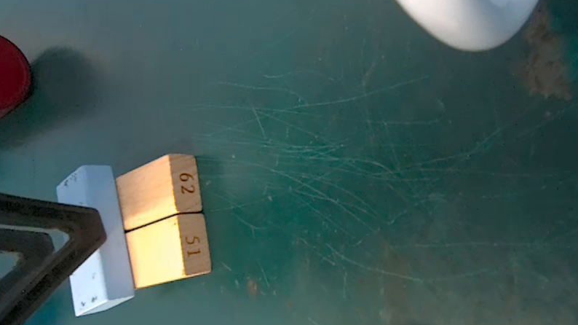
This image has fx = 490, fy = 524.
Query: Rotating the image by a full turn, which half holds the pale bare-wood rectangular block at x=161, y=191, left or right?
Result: left
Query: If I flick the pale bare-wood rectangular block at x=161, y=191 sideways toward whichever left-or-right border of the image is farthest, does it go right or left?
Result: right
